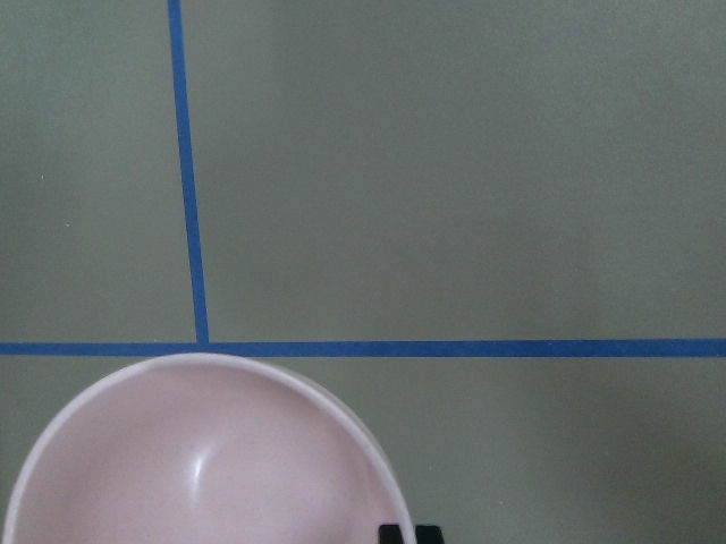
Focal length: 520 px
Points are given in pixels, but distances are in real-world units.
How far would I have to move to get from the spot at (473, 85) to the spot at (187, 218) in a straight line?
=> 21.0 centimetres
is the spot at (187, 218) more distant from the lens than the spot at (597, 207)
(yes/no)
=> yes
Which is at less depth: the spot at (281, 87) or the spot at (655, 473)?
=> the spot at (655, 473)
